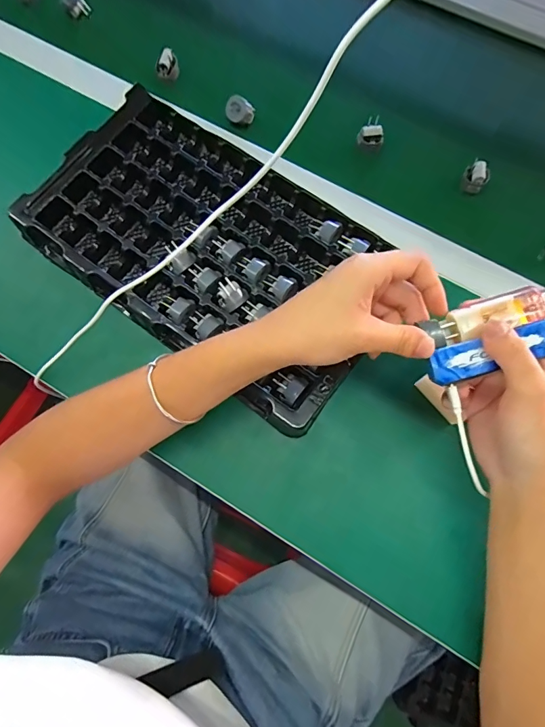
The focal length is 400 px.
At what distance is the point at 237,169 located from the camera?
1.407 feet

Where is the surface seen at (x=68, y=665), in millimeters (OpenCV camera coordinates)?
(-142, 209, 269)

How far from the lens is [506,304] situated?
0.282m

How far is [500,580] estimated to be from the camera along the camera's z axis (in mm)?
293

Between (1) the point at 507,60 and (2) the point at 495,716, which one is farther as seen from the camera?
(1) the point at 507,60

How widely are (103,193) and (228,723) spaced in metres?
0.534

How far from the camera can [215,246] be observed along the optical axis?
40.0 centimetres

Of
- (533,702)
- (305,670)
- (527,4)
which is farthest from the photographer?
(527,4)

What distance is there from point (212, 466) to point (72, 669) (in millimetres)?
169

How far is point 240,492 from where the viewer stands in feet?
1.165

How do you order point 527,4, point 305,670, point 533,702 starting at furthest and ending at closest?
point 527,4, point 305,670, point 533,702

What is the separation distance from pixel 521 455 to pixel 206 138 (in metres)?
0.420

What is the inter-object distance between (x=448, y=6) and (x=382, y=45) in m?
0.096

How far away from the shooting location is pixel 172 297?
0.386 meters

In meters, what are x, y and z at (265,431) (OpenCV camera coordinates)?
(-0.007, 0.063, 0.366)

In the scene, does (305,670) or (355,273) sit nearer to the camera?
(355,273)

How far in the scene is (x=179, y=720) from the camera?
0.275 m

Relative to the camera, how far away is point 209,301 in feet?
1.242

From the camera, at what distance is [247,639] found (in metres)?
0.438

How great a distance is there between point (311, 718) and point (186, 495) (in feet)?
0.923

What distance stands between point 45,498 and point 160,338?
16.6cm

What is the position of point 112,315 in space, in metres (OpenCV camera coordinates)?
(-0.154, -0.046, 0.386)

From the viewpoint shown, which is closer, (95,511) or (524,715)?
(524,715)
